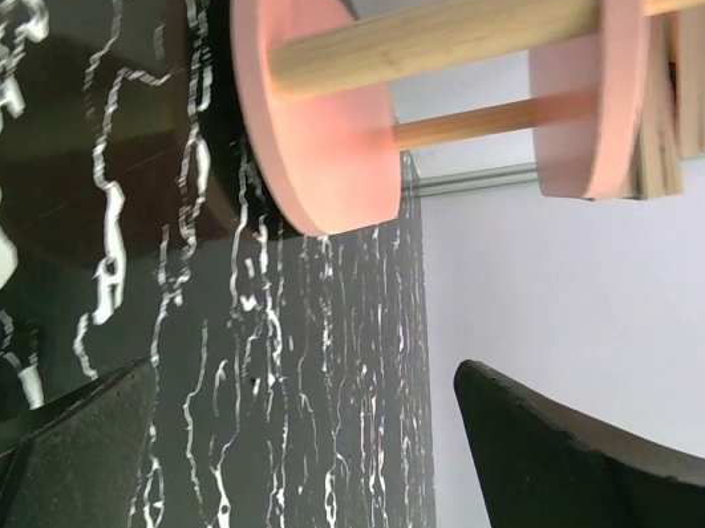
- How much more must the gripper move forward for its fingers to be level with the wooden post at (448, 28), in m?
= 0.161
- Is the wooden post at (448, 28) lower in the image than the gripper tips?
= no
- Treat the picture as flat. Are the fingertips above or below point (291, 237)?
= below
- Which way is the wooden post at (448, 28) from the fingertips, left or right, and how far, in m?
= 0.059 to the right
